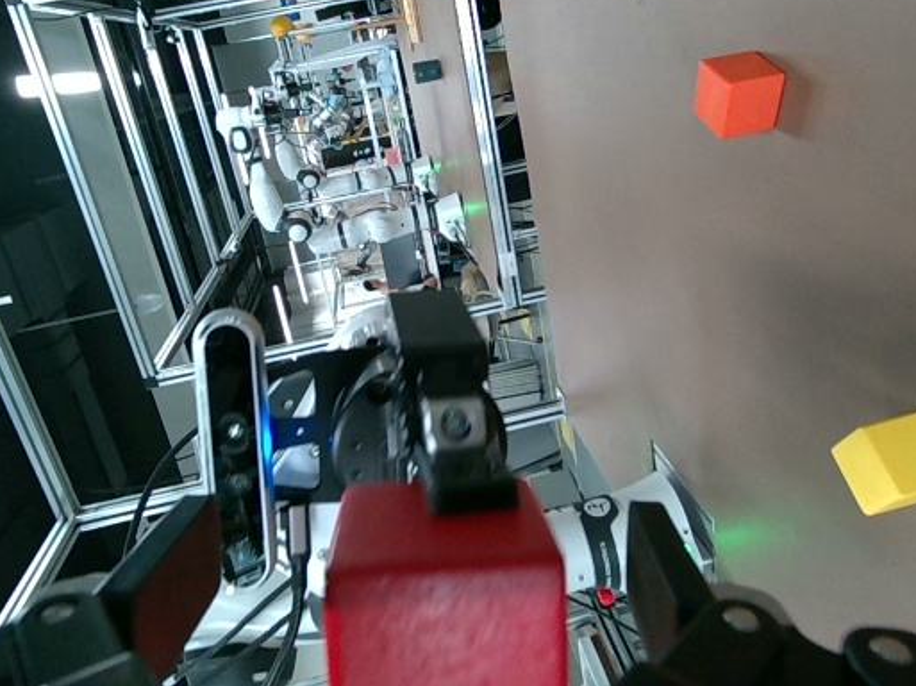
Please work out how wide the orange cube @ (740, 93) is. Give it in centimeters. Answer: ~7 centimeters
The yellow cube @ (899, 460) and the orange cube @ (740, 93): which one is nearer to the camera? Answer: the yellow cube
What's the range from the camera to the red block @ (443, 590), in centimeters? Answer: ~15 centimeters
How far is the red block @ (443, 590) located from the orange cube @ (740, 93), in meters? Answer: ~0.48 meters
